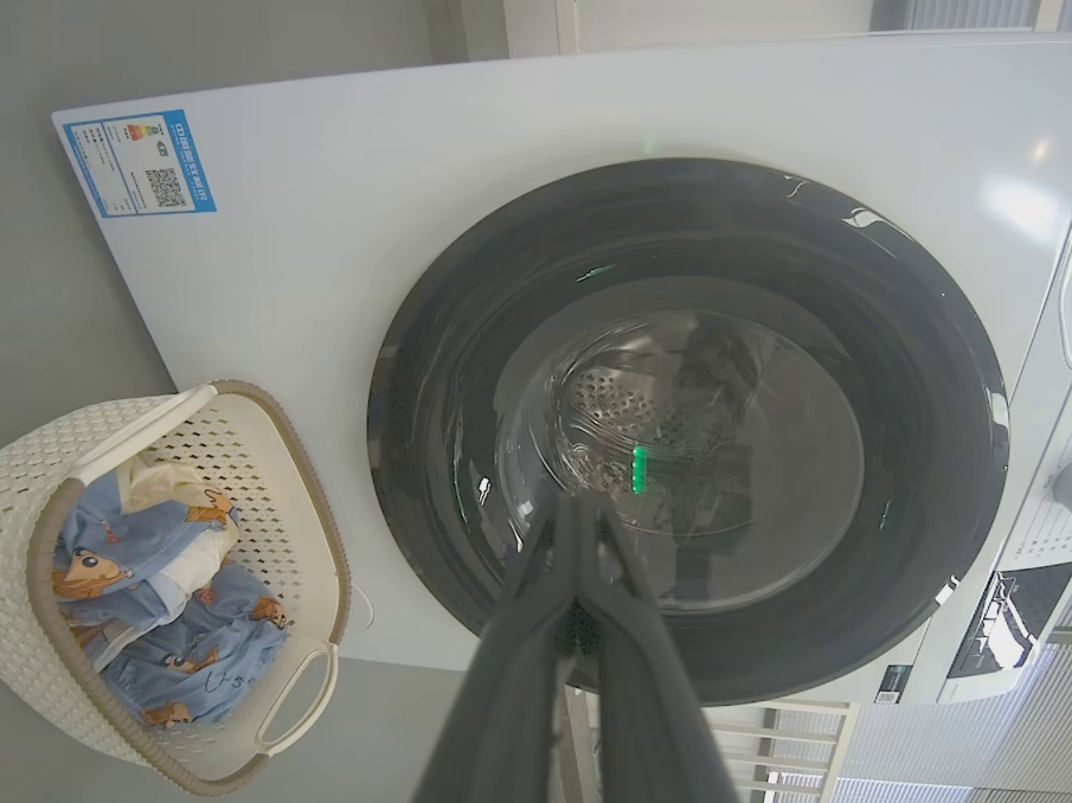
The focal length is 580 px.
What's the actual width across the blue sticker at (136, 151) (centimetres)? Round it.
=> 7 centimetres.
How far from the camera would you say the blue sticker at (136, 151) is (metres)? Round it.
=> 0.38 metres.
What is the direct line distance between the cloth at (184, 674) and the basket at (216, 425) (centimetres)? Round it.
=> 19 centimetres.
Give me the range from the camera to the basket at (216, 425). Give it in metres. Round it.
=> 0.47 metres.
